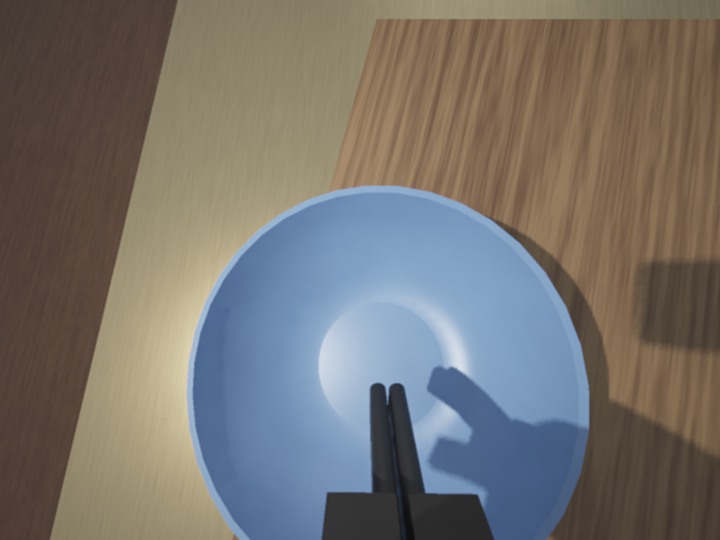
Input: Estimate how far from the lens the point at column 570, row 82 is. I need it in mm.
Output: ~177 mm
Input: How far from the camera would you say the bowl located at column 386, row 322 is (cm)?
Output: ~17 cm
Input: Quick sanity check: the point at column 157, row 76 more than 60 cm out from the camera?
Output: yes
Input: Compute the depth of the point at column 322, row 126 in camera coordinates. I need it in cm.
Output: ~21 cm
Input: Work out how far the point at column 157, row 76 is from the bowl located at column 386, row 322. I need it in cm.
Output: ~163 cm
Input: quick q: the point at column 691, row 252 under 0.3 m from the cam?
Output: yes
